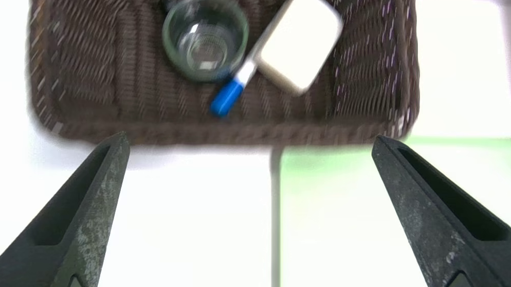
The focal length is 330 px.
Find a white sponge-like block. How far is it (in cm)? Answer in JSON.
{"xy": [297, 41], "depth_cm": 32.3}
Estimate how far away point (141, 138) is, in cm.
24.8
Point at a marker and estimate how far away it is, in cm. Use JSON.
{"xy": [233, 85], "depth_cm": 33.2}
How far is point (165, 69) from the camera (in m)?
0.347
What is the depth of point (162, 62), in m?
0.348
